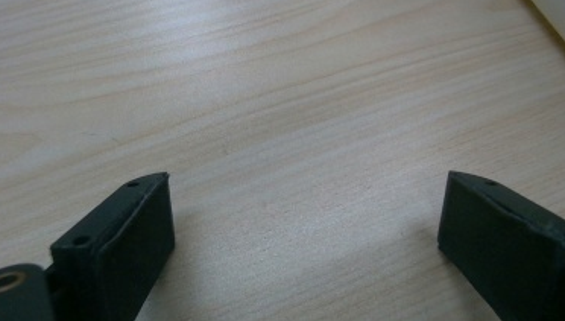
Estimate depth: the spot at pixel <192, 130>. 0.118 metres
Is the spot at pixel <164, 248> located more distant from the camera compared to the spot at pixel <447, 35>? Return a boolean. false
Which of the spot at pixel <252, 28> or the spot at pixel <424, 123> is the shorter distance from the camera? the spot at pixel <424, 123>
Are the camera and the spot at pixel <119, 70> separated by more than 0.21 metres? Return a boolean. false
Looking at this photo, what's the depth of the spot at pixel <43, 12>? 0.148 metres
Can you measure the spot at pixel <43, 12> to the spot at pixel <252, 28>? 0.096 metres
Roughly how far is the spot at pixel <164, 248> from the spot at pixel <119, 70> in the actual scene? 0.082 metres
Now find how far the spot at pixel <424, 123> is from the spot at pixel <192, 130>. 0.085 metres
